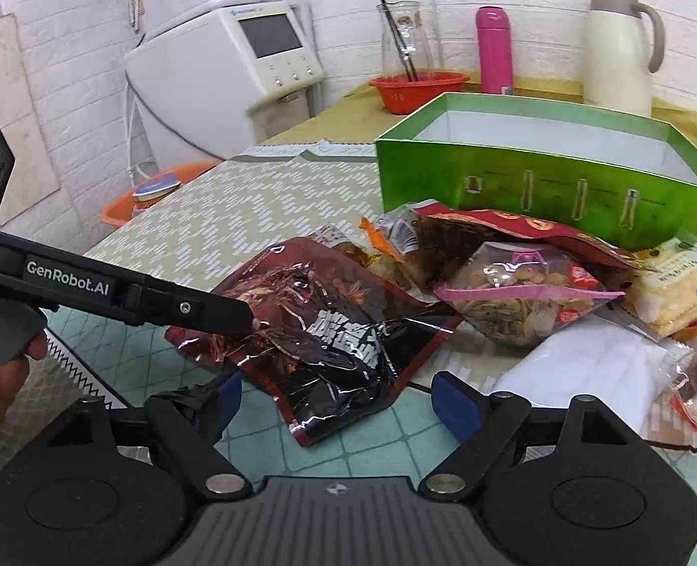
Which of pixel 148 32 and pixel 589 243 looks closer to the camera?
pixel 589 243

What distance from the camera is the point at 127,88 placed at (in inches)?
32.52

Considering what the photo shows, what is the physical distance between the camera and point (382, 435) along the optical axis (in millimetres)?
153

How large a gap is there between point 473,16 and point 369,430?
0.75 meters

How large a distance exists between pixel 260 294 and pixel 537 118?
358mm

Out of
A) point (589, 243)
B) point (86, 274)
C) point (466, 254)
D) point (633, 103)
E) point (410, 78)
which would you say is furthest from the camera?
point (410, 78)

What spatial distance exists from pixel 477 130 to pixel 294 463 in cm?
40.5

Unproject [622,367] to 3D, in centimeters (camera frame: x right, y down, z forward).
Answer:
(11.5, 3.5, 12.3)

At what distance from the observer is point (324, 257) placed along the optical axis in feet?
0.72

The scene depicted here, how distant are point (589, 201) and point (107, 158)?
1.09 metres

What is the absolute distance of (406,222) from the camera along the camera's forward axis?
209mm

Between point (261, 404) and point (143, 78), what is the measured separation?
0.93m

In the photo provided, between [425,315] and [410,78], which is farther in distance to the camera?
[410,78]

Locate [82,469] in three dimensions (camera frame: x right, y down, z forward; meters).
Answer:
(-0.048, 0.034, 0.049)

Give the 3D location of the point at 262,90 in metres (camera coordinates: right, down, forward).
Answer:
(-0.162, -0.369, 0.639)

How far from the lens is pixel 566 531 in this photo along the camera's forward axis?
0.04 m

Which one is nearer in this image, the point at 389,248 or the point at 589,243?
the point at 589,243

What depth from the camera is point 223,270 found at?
0.28m

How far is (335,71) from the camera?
78.1 centimetres

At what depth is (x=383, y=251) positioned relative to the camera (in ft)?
0.70

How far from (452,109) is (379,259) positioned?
11.20 inches

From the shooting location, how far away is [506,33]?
1.646 feet

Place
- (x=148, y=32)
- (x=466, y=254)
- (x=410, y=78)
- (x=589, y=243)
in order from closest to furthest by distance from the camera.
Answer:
1. (x=589, y=243)
2. (x=466, y=254)
3. (x=410, y=78)
4. (x=148, y=32)
